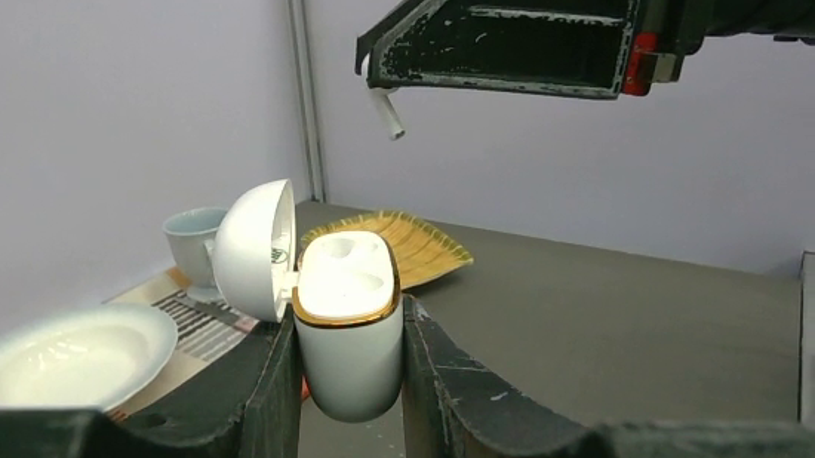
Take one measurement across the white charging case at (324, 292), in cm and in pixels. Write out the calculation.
Real size ≈ 5.5 cm
Edge pixels: (242, 197), (400, 380)
Apparent size = sqrt((400 - 242)^2 + (380 - 197)^2) = 242 px
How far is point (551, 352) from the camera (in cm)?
55.0
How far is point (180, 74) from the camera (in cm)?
80.1
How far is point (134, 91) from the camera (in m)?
0.751
